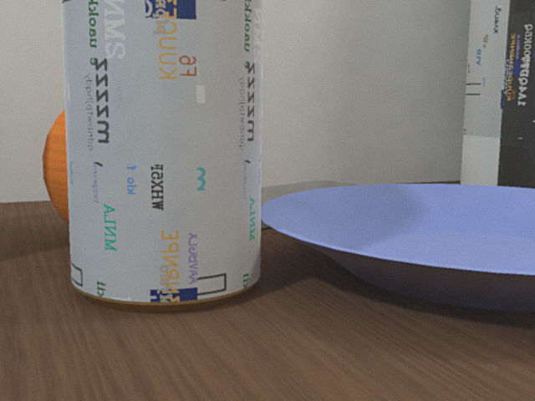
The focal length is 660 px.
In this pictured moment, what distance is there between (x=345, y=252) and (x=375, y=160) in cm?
31.4

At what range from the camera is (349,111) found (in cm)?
49.3

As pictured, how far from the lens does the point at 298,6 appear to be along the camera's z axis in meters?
0.465

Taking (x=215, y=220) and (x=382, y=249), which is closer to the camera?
(x=215, y=220)

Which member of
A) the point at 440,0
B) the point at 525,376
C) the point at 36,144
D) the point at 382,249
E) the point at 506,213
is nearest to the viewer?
the point at 525,376

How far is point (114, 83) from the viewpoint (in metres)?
0.196

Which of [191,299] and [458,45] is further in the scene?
[458,45]

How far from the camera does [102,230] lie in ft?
0.674

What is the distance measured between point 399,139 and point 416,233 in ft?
0.693

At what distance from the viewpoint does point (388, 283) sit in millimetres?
228

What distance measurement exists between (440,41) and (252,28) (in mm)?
341

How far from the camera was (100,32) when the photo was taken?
0.639ft

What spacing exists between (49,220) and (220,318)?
185mm

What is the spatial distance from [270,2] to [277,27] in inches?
0.70

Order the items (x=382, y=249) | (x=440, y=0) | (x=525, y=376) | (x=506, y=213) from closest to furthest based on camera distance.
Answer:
(x=525, y=376)
(x=382, y=249)
(x=506, y=213)
(x=440, y=0)

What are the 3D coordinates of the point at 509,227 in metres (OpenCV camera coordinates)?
(0.116, 0.013, 0.318)

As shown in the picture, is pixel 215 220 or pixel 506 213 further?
pixel 506 213

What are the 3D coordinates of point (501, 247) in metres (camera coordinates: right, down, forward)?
(0.101, 0.020, 0.288)

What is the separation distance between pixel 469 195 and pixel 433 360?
7.27 inches

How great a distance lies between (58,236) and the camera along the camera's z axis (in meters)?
0.319

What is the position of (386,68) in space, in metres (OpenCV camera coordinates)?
(0.090, -0.099, 0.500)

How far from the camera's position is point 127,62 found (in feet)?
0.636

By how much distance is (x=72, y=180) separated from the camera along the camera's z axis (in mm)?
214
